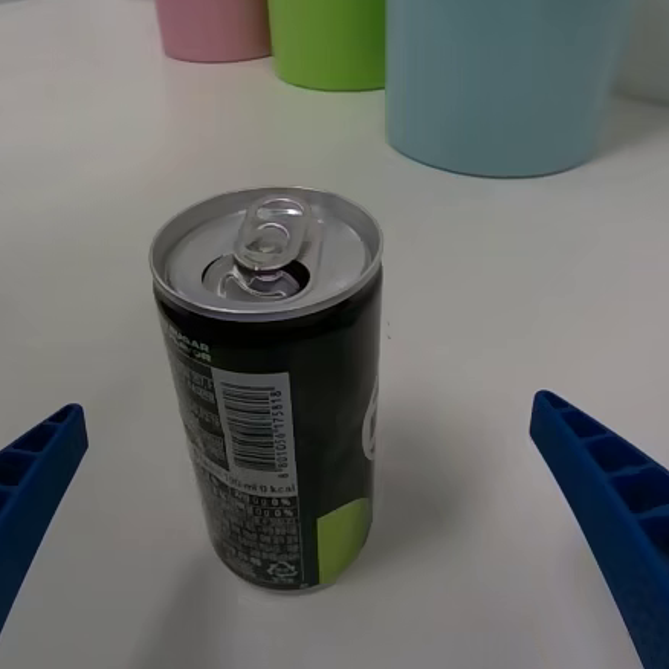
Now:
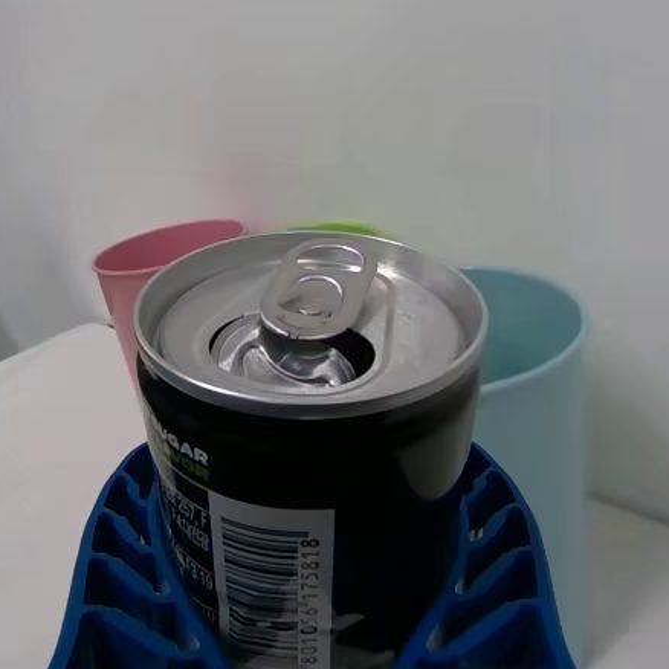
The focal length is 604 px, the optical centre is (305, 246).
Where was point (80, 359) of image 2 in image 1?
[74, 10]
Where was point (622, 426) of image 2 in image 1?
[654, 4]
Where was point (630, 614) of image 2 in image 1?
[630, 143]
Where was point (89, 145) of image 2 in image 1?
out of view
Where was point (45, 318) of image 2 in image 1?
out of view
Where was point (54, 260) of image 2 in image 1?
out of view
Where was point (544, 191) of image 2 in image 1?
out of view
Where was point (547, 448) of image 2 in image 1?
out of view
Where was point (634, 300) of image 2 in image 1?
out of view
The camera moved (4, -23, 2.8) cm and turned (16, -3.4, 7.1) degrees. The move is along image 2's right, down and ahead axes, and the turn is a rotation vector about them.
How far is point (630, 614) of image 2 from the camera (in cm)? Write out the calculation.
In image 1: (630, 143)
Lens distortion: too large to triangulate
Depth by eye ≈ 39.3 cm
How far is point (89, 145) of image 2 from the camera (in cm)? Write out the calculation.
In image 1: out of view, so can't triangulate
Depth by eye ≈ 87.7 cm
